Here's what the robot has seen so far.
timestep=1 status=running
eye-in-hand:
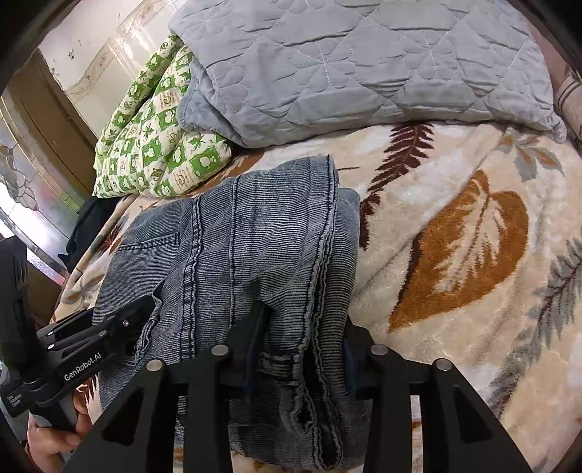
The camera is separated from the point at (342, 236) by 12 centimeters.
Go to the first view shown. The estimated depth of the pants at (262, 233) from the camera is 13 centimeters.
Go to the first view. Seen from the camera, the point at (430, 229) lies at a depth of 15 centimeters.
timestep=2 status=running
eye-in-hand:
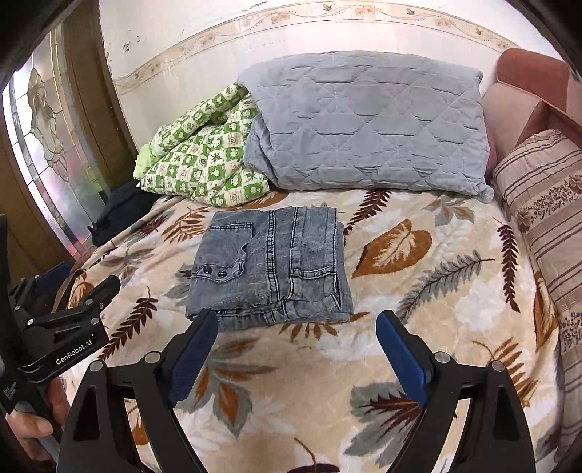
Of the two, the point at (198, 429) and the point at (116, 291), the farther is the point at (198, 429).
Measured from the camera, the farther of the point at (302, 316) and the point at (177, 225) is the point at (177, 225).
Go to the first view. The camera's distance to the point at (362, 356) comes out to 7 centimeters.
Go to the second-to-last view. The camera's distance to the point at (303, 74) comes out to 20 centimeters.
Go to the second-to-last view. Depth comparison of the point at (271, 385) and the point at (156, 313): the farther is the point at (156, 313).
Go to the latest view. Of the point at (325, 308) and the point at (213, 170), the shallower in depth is the point at (325, 308).
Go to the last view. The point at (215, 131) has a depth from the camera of 54 centimeters.
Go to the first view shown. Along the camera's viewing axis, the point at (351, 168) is 22 centimeters out.
